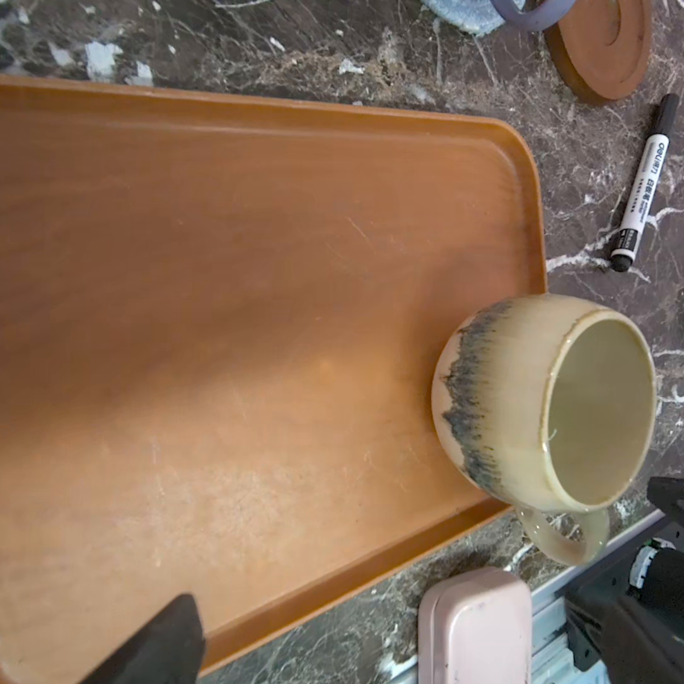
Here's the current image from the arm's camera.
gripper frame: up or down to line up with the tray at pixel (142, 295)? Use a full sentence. In the end effector's frame, pointing straight at the tray at pixel (142, 295) requires the gripper to move up.
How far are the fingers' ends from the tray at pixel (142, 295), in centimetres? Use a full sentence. Right now, the tray at pixel (142, 295) is 15.1 centimetres from the gripper tips.
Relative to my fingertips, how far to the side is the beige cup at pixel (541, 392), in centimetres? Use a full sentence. The horizontal offset in the image from the tool tip to the beige cup at pixel (541, 392) is 5.6 centimetres right.
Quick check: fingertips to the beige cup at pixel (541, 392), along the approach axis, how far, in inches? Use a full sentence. Only counting the approach direction, the beige cup at pixel (541, 392) is forward of the fingertip plane by 3.3 inches.
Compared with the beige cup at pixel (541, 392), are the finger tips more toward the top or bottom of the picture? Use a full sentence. The finger tips are nearer the bottom of the picture than the beige cup at pixel (541, 392).
